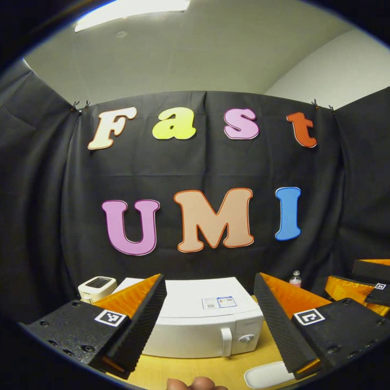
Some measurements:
From this vantage point, how far off is the closed microwave oven near (199, 320)? 28.1 centimeters
How much distance separates the camera from the point at (101, 279)? 61.0 centimeters
Of the point at (252, 302) and the point at (289, 314), which has the smaller depth? The point at (289, 314)
Looking at this photo, is the point at (103, 195) or the point at (283, 322) farther from where the picture was taken? The point at (103, 195)
Depth of the point at (334, 119) from the viewer? 77.3 centimeters
Depth of the point at (317, 266) from the viewer? 69.4 centimeters
how far is it the closed microwave oven near (199, 320) to the point at (252, 302) 15.1 centimeters
